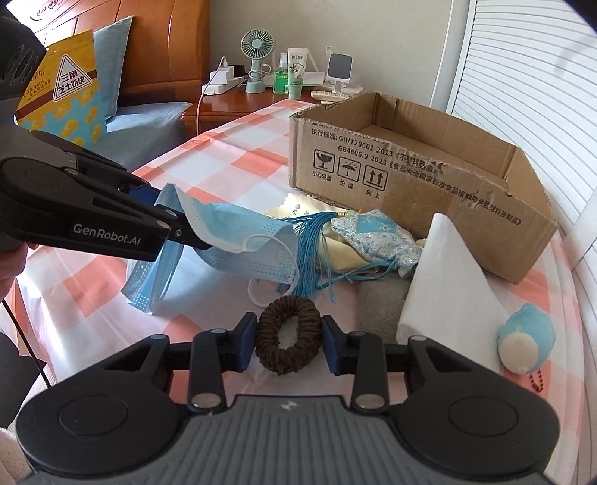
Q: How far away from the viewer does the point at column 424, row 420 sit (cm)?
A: It's about 5.1 centimetres away.
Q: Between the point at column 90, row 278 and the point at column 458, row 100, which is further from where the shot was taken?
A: The point at column 458, row 100 is the farther one.
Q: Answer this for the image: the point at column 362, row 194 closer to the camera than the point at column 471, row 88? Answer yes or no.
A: yes
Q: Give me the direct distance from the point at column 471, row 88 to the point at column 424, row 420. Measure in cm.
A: Roughly 96.7 centimetres in a straight line.
